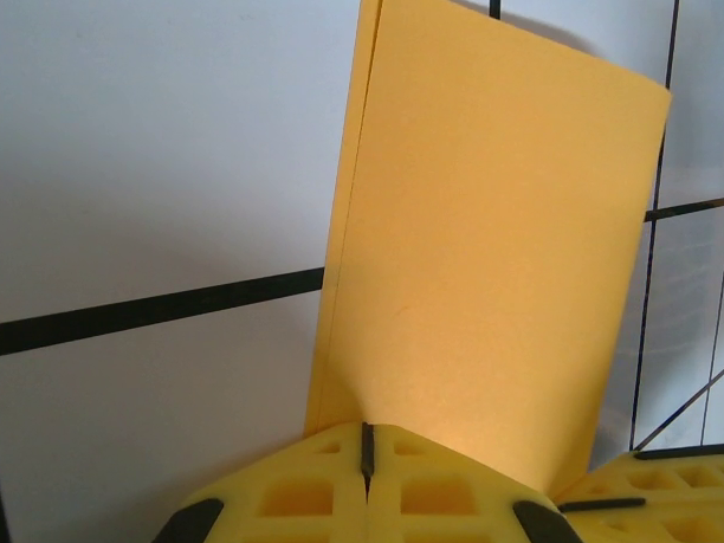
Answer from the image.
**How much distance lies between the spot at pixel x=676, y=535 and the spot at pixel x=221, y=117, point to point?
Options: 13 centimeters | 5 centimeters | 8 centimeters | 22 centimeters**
13 centimeters

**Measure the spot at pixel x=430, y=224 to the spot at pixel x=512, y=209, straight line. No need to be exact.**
3 centimeters.

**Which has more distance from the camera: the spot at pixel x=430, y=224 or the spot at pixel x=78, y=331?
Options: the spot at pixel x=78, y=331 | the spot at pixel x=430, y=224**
the spot at pixel x=430, y=224

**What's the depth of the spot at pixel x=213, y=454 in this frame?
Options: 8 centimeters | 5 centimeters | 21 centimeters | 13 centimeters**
8 centimeters

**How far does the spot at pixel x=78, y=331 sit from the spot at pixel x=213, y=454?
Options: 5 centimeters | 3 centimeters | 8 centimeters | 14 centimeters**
3 centimeters

